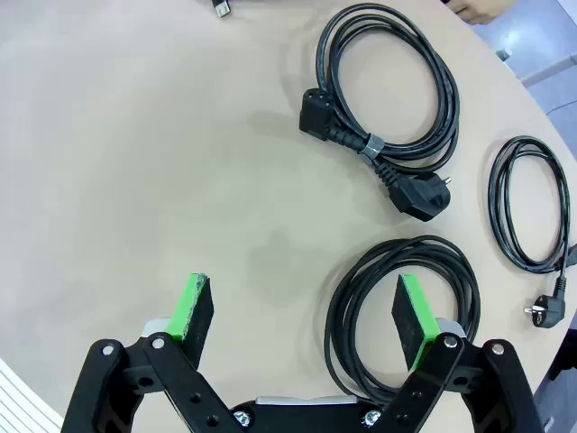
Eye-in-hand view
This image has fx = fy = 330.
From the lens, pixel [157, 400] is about 0.230 m away.
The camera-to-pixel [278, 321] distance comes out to 0.249 m.
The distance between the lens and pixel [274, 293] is 0.250 m.
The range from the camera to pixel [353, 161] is 0.264 m.
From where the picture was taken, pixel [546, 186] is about 0.309 m away.
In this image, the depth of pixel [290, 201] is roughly 0.254 m.
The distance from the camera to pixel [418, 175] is 0.257 m.
